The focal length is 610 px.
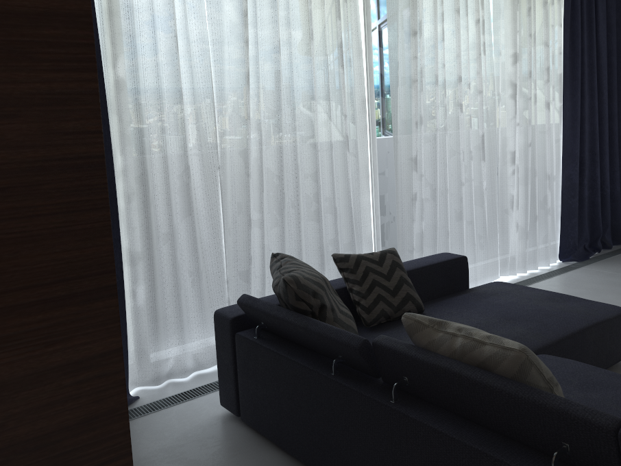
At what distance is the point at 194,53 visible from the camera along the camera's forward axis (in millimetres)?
3180

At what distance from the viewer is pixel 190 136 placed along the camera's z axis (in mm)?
3225

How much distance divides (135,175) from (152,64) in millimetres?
577

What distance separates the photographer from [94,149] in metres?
1.25

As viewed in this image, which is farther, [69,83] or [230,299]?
[230,299]

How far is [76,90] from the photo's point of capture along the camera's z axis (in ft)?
3.98

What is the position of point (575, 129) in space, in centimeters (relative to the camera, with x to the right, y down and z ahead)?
(232, -91, 526)

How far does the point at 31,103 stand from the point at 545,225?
15.6ft

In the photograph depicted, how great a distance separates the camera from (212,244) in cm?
336

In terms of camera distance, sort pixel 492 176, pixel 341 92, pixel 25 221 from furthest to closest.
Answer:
1. pixel 492 176
2. pixel 341 92
3. pixel 25 221

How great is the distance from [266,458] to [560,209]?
3.85m

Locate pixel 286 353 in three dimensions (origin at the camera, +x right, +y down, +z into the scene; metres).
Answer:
(-0.10, 0.47, 2.41)

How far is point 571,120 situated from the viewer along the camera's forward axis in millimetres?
5255

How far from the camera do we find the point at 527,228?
500cm

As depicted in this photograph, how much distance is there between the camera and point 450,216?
450cm

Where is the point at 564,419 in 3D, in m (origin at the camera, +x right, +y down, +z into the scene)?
(0.62, 0.45, 1.51)

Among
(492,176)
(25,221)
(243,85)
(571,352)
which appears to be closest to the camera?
(25,221)

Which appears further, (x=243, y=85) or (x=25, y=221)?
(x=243, y=85)

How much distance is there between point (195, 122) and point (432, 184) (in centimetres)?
185

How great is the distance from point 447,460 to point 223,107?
2.20 meters

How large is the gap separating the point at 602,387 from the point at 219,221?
2.02 metres

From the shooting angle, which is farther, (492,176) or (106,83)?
(492,176)

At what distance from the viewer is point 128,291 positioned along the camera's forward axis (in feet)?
10.3
